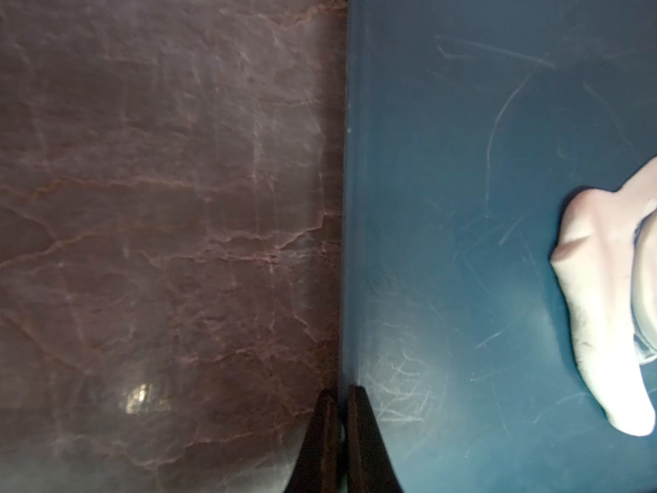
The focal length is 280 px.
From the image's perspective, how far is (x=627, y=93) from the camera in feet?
0.351

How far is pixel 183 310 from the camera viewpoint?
89 mm

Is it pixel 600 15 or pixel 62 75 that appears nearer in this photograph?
pixel 62 75

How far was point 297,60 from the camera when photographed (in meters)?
0.091

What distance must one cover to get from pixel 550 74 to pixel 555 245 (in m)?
0.061

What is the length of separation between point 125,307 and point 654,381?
0.708 feet

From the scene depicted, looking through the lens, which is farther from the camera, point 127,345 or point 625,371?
point 625,371

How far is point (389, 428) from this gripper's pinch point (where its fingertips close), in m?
0.021

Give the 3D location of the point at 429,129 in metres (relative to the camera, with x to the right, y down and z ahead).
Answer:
(0.035, -0.038, 0.095)

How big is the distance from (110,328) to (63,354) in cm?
1.4

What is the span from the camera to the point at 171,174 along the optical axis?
0.283ft

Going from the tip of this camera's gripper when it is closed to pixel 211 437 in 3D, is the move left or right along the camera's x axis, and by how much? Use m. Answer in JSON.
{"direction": "left", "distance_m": 0.043}

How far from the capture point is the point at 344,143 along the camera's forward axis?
3.70 inches

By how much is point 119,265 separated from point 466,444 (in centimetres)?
13.5

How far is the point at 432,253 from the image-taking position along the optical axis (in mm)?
98

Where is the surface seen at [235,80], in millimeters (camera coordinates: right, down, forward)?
(-29, -49, 88)

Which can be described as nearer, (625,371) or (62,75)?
(62,75)

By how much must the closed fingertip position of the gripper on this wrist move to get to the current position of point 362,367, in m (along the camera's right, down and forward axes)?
(0.007, -0.010, 0.002)

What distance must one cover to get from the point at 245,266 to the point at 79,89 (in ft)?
0.213

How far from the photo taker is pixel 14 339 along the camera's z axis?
8.2cm

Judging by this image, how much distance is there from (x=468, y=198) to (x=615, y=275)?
2.79 inches

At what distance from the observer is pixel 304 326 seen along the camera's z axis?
0.096 meters

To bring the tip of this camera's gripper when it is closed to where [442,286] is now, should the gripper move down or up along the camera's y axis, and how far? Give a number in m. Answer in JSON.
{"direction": "up", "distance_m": 0.036}

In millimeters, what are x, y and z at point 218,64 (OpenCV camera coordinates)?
(-34, -53, 87)

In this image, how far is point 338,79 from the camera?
0.093 meters
